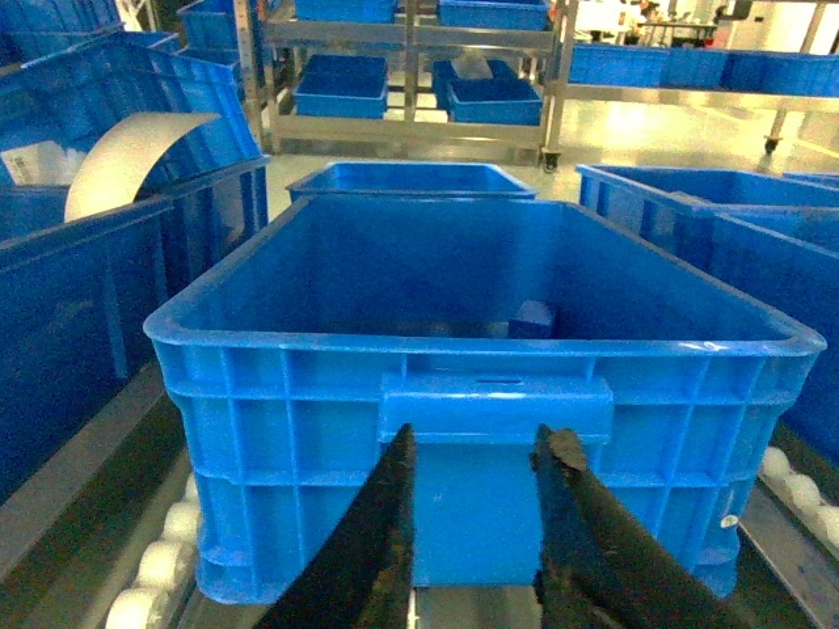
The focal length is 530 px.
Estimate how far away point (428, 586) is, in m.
0.30
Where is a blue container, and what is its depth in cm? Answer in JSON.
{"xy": [354, 324], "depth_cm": 65.8}
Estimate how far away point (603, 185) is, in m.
0.90
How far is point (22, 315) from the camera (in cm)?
36.5
